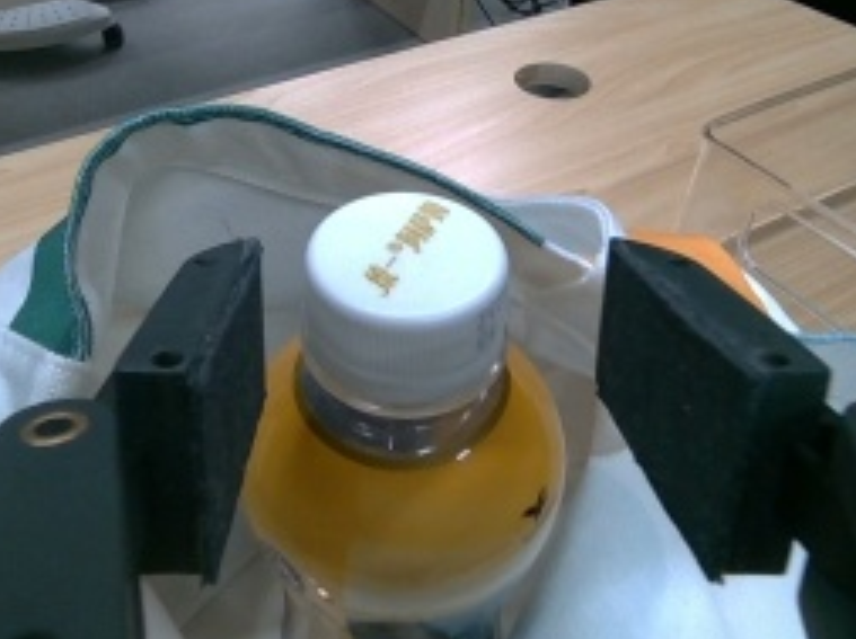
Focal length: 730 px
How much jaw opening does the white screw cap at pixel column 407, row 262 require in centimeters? Around 2.7 centimeters.
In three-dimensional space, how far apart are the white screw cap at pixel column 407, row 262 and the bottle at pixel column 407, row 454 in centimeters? Around 3.2 centimeters.
